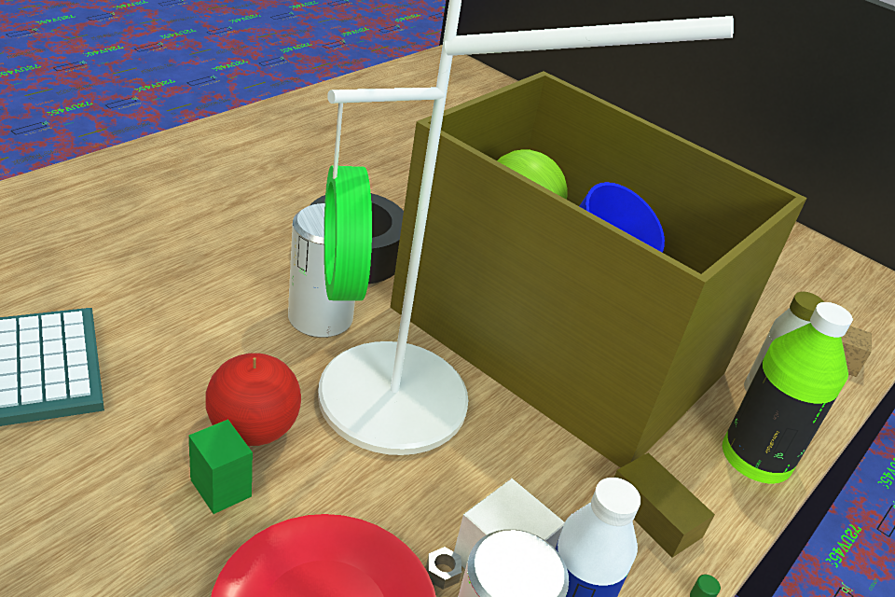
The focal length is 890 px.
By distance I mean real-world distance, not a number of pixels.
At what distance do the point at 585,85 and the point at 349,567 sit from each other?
904 millimetres

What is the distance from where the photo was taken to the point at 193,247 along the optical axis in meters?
0.978

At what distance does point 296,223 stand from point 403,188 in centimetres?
32.3

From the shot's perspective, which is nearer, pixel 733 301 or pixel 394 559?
pixel 394 559

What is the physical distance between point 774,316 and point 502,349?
1.229ft

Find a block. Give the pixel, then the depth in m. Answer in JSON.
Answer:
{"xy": [666, 506], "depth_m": 0.749}

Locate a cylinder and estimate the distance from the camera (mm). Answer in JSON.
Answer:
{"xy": [706, 587], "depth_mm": 704}

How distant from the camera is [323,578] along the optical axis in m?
0.678

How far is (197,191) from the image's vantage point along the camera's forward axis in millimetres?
1063

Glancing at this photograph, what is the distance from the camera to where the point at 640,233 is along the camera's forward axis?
84.4 cm

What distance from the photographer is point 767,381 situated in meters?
0.782

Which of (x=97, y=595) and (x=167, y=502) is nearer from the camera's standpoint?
(x=97, y=595)

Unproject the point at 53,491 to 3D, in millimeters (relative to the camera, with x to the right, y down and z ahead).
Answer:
(-312, 152, 708)

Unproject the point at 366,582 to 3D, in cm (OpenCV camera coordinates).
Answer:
(-6.1, 21.6, 68.1)

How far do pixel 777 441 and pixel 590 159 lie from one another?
34.1cm

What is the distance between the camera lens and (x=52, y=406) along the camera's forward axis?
75.7cm

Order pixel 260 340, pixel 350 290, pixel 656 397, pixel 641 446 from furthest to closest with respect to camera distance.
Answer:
pixel 260 340 → pixel 641 446 → pixel 656 397 → pixel 350 290

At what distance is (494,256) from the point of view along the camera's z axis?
81.6cm

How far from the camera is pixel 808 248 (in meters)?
1.171
